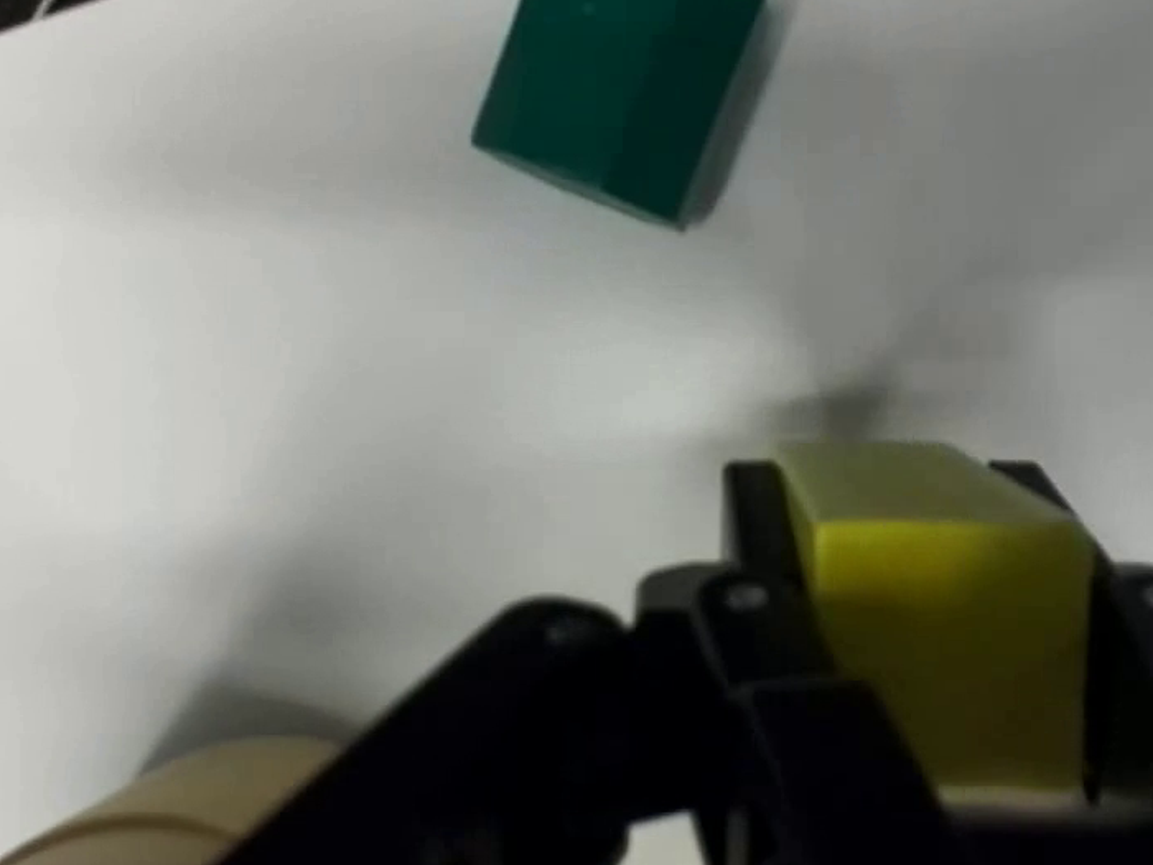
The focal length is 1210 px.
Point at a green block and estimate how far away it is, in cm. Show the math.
Pixel: (618, 56)
Opposite edges: (513, 23), (723, 100)
Apparent span = √((723 − 513)² + (100 − 23)²) = 224 px
Real span ≈ 3.7 cm
Depth = focal length × real span ÷ apparent span = 1210 × 3.7 ÷ 224 = 20.0 cm
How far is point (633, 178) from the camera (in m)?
0.196
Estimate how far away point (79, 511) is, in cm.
24.0
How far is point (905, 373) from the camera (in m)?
0.219
